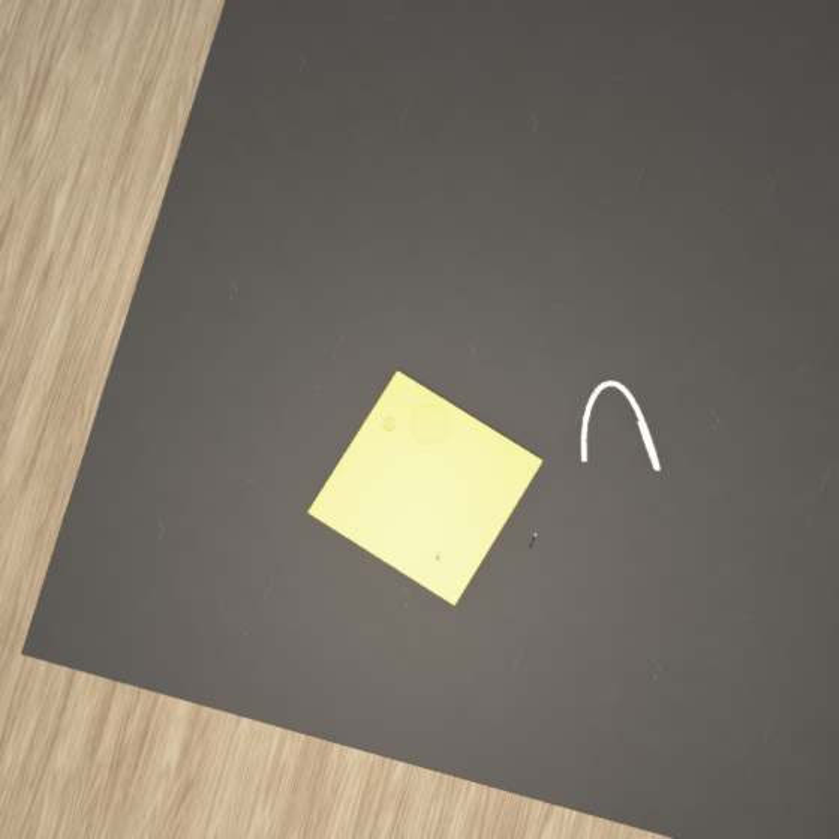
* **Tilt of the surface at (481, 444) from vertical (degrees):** 90 degrees
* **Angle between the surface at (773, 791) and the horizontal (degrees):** 0 degrees
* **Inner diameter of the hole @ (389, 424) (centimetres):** 1.8 cm
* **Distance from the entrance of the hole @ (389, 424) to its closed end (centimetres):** 1.1 cm
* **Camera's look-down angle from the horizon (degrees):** 84 degrees
